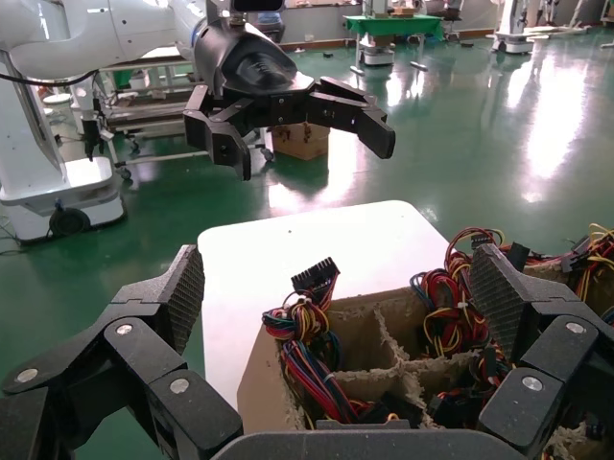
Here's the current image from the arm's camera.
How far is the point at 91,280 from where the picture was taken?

That's 78.4 in.

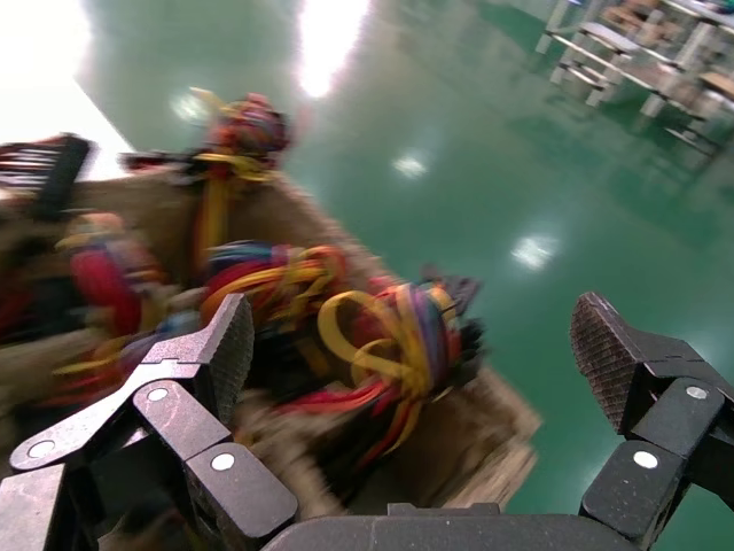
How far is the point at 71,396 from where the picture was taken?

That's 9.2 in.

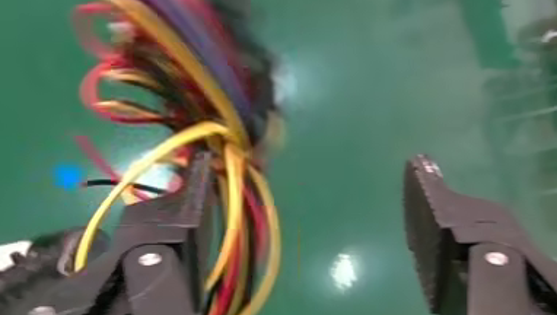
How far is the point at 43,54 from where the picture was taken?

That's 60.8 in.

